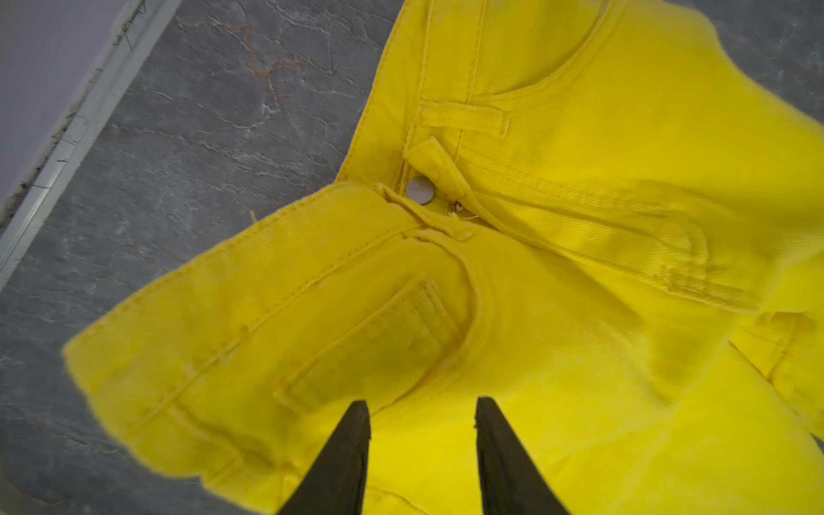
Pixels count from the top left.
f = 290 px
[request] Checking alignment with the yellow cloth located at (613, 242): does the arm go left or right? Tell me briefly.
[reply] Going by the photo, right.
[request] How much more forward travel do the fingers need to be level with the yellow cloth? Roughly is fine. Tell me briefly.
[reply] Looks like 67 mm.
[request] For the gripper to line up with the yellow cloth, what vertical move in the end effector's frame is needed? Roughly is fine. Answer in a sentence.
[reply] Offset is 29 mm up.
